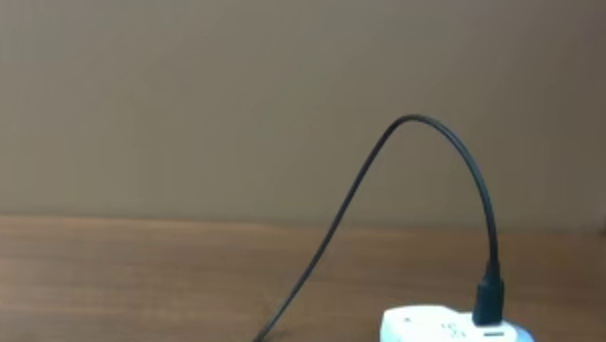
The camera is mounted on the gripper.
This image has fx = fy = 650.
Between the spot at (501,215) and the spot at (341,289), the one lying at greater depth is the spot at (501,215).
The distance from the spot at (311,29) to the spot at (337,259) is 20.2 centimeters.
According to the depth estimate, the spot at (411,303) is 51.1 centimeters from the camera.
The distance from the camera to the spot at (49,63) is 58.6 centimeters.
